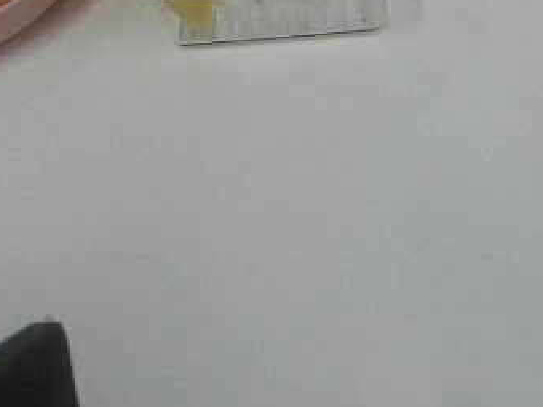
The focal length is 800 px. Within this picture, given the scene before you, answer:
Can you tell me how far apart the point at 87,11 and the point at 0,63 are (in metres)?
0.06

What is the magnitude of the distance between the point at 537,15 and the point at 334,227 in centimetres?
17.1

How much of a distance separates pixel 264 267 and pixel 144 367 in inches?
2.60

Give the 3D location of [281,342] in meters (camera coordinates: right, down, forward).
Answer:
(0.005, 0.059, 0.348)

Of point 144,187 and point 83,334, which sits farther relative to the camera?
point 144,187

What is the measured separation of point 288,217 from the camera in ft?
1.25

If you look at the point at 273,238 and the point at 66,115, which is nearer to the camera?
the point at 273,238

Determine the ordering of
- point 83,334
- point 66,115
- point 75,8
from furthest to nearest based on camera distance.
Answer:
point 75,8
point 66,115
point 83,334

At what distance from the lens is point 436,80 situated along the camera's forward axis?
0.41 m

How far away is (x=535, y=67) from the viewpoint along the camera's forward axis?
404 mm

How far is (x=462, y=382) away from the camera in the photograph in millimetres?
325

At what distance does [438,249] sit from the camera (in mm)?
358

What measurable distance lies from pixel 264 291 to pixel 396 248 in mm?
63

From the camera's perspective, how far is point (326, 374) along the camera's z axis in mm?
338

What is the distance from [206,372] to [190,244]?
0.06 m

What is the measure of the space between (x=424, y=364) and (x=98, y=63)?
249 millimetres

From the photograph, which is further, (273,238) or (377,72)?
(377,72)

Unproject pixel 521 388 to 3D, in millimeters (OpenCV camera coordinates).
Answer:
(101, 75, 319)

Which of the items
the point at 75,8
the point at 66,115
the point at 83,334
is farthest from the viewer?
the point at 75,8

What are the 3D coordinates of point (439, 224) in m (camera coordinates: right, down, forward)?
(0.078, 0.010, 0.365)

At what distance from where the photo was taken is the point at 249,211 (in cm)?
38.7

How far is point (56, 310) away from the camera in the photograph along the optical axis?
0.38 metres

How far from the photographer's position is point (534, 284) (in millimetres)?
341
